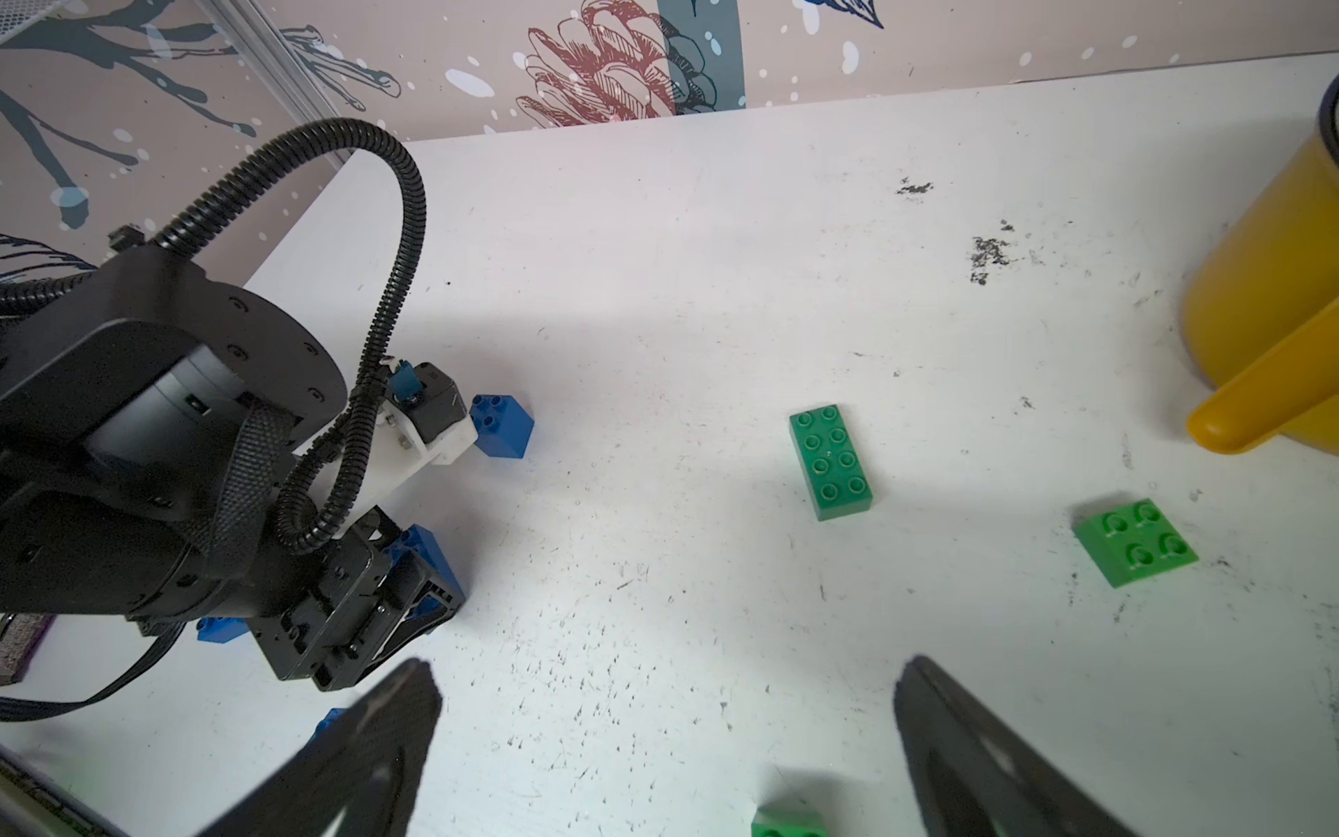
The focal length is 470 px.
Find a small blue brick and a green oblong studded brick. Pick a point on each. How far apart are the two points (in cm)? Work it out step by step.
Small blue brick: pixel (504, 425), depth ≈ 34.6 cm
Green oblong studded brick: pixel (834, 478), depth ≈ 28.6 cm
Difference in the image plane ≈ 22.2 cm
Depth difference = 34.6 - 28.6 = 6.0 cm
Distance = sqrt(difference in the image plane^2 + depth difference^2) = sqrt(22.2^2 + 6.0^2) = 23.0 cm
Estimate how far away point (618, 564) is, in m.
0.31
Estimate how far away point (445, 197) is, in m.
0.59
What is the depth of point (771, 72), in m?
0.53
